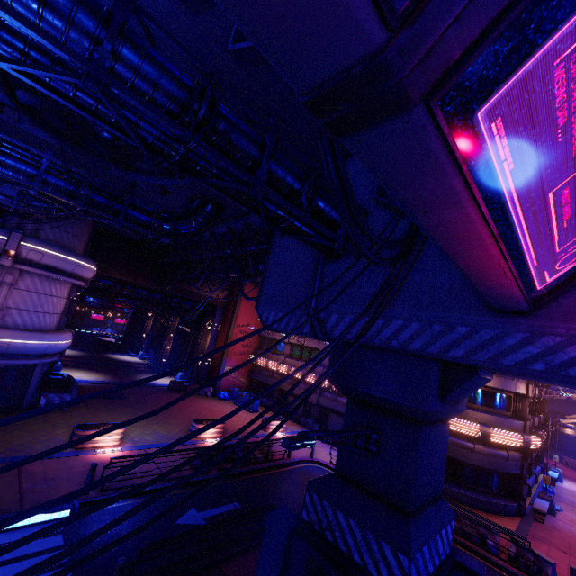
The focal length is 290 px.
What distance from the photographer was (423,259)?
6.12 metres

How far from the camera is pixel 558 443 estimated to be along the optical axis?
149 feet

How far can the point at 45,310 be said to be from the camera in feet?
52.9

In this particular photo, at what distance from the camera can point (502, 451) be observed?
17484mm

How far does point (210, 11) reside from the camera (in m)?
5.39

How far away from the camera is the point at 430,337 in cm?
594

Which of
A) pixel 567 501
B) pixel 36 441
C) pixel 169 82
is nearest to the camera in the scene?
pixel 169 82

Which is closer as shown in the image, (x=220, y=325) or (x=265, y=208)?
(x=265, y=208)

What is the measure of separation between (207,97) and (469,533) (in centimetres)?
1927

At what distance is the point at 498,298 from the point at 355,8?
4417 mm

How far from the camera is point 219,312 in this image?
32.2 m

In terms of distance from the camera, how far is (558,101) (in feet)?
6.00

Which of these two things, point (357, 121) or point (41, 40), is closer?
point (357, 121)

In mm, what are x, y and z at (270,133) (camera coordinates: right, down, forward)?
(-312, -2742, 5117)

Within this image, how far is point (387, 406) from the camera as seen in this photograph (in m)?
6.87

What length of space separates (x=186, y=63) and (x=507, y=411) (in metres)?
23.9

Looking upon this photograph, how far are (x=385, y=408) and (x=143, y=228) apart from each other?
1083 centimetres

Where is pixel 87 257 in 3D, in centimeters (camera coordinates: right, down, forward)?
(-1220, -184, 1755)

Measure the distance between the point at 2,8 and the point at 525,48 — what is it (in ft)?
14.4

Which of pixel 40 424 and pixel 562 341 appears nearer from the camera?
pixel 562 341

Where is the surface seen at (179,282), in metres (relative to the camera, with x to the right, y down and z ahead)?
(-10.81, -0.58, 28.70)

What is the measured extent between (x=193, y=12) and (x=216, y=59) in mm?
3254

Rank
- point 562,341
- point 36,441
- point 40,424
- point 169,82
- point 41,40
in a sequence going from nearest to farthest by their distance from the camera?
point 41,40 → point 169,82 → point 562,341 → point 36,441 → point 40,424
